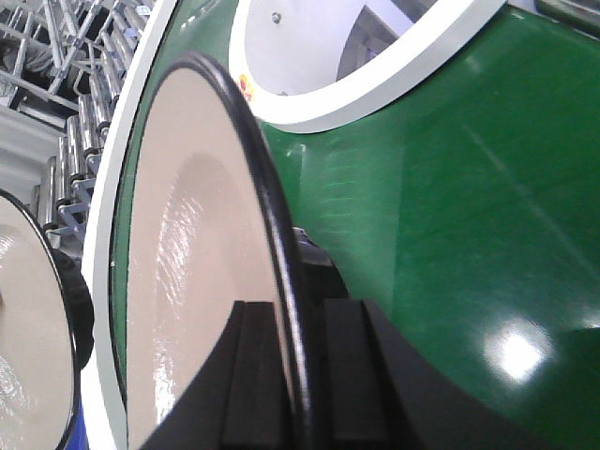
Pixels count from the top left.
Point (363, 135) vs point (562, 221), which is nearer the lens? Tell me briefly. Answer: Point (562, 221) is closer.
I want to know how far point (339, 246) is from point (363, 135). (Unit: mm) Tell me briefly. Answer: ~130 mm
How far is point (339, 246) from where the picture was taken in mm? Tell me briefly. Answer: 493 mm.
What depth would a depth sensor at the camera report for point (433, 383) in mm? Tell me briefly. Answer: Around 80 mm.
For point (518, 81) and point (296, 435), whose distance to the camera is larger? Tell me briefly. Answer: point (518, 81)
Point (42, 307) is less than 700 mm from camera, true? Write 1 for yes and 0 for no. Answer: 1
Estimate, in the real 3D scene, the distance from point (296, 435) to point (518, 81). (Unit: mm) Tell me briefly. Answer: It comes to 406 mm.
